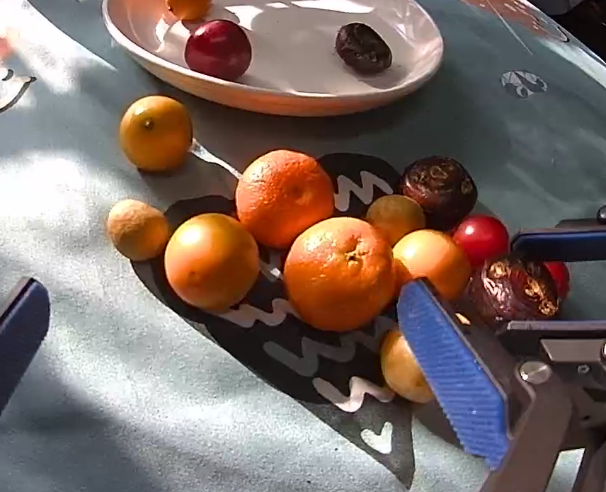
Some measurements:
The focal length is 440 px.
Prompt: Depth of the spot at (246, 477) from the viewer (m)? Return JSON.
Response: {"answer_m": 0.144}

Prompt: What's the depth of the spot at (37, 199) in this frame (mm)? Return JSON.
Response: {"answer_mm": 186}

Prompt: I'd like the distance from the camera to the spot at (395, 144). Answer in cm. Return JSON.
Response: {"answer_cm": 26.1}

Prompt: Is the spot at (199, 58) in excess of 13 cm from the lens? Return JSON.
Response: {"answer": true}

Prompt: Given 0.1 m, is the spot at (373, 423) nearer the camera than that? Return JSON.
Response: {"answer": false}

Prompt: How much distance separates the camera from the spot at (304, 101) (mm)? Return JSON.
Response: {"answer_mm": 215}

